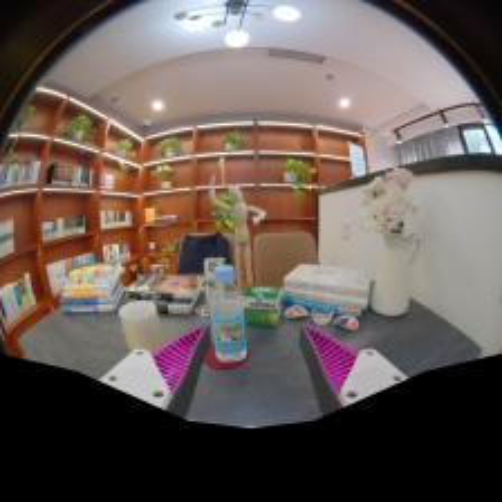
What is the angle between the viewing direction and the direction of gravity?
~79°
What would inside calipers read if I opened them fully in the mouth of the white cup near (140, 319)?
~75 mm
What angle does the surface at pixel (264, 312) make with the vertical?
~0°
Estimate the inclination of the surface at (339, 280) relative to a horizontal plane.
~3°
